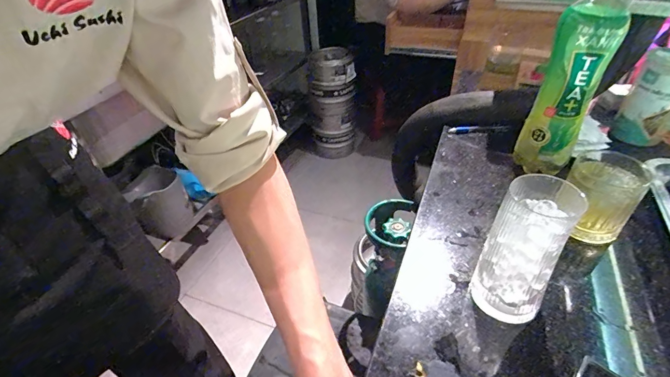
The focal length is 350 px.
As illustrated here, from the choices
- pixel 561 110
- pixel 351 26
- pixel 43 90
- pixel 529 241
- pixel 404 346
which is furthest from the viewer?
pixel 351 26

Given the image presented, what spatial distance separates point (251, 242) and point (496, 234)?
250 millimetres

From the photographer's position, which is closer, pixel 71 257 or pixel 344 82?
pixel 71 257

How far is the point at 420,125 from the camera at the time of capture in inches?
31.49

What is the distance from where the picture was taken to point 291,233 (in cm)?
34.5

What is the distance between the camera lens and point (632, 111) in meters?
0.66

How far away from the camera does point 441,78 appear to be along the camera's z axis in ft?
4.39

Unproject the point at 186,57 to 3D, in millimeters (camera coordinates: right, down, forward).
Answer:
(-109, -95, 259)

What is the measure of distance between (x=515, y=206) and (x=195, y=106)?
0.30 meters

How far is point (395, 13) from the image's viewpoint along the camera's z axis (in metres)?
1.37

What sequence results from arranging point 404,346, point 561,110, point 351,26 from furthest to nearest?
point 351,26
point 561,110
point 404,346

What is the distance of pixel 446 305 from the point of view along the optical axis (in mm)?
413

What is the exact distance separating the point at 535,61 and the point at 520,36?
0.742 ft

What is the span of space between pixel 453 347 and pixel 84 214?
459mm

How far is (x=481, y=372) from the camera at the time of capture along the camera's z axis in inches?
13.79

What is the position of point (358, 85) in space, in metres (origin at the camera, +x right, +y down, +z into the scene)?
(0.113, -0.484, 1.670)

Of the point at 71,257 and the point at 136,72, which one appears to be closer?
the point at 136,72

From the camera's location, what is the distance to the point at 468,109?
0.70 meters

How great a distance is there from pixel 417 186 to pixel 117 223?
67.0 cm

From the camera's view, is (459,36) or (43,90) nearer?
(43,90)

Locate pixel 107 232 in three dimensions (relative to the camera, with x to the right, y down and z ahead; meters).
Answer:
(-0.296, 0.057, 0.462)

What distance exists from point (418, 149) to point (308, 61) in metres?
1.06

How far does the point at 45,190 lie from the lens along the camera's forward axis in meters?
0.40
